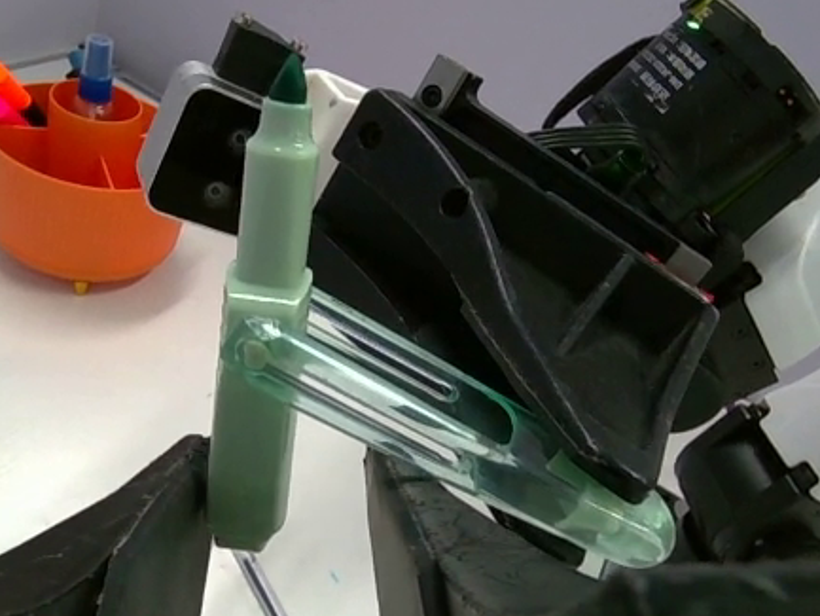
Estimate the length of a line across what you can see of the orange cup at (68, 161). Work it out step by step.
Actual size ~ 13.6 cm
Opposite edges: (52, 84), (94, 283)
Apparent size = sqrt((94 - 52)**2 + (283 - 84)**2) = 203 px
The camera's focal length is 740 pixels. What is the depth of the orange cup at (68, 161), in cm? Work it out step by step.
Distance from the camera = focal length * actual size / apparent size = 740 * 13.6 / 203 = 49.6 cm
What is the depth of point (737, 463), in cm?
39.8
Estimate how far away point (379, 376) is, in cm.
11.8
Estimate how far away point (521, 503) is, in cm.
12.0
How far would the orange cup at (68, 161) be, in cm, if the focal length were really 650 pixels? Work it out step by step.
Distance from the camera = focal length * actual size / apparent size = 650 * 13.6 / 203 = 43.5 cm
